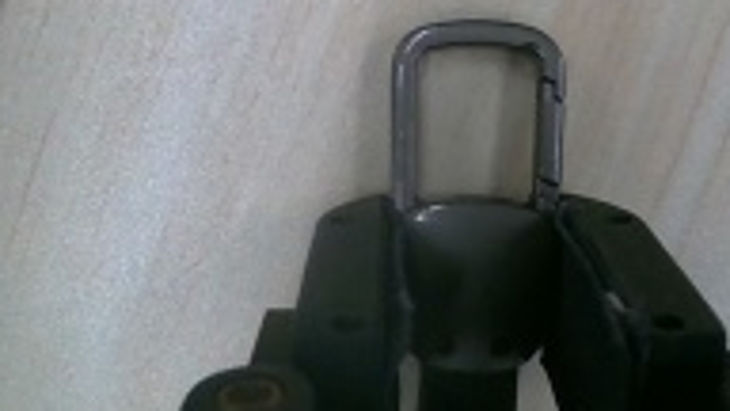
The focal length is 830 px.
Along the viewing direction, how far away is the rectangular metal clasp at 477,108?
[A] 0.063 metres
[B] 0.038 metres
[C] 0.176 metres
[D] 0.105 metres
D
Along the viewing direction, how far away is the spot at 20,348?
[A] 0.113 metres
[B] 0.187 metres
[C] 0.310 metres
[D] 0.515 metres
A
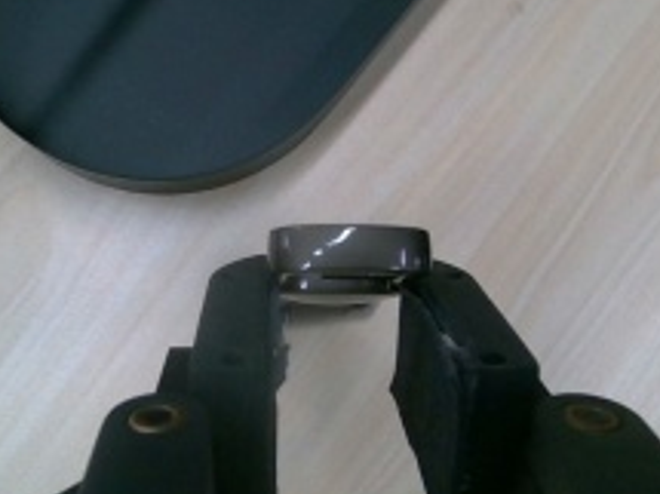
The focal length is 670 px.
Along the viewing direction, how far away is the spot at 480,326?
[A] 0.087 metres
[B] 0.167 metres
A
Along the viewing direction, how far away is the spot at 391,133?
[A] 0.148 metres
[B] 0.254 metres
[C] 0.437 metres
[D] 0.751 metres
B
